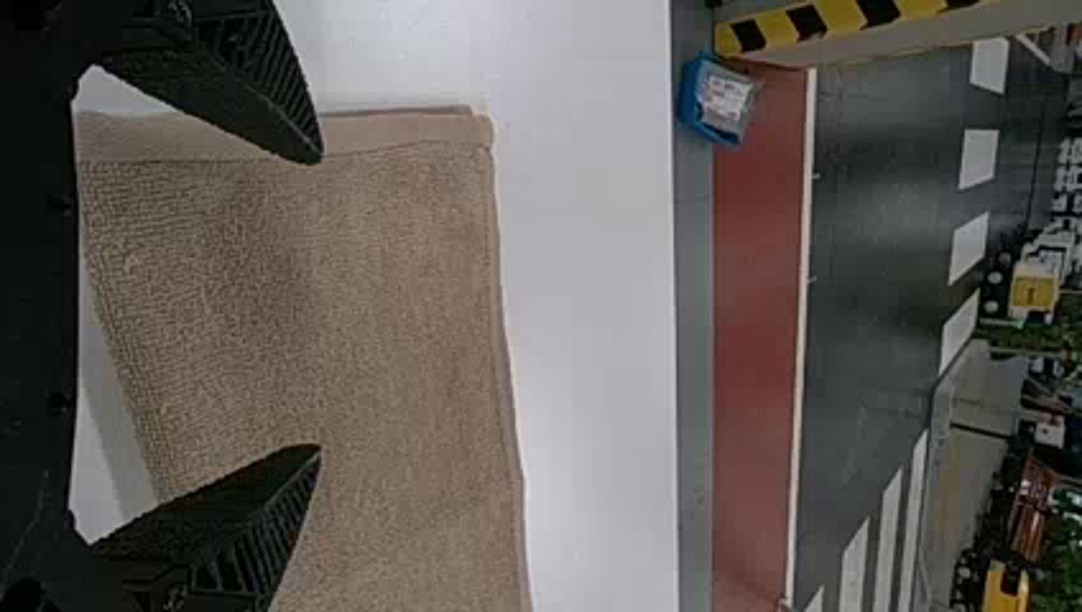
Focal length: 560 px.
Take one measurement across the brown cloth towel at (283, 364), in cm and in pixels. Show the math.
Physical span: about 16.8 cm
Endpoints: (122, 375), (504, 349)
Span in pixels = sqrt((504 - 122)^2 + (375 - 349)^2) = 383 px
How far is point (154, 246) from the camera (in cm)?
18.5
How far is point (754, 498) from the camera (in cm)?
269.4
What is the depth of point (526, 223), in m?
0.306
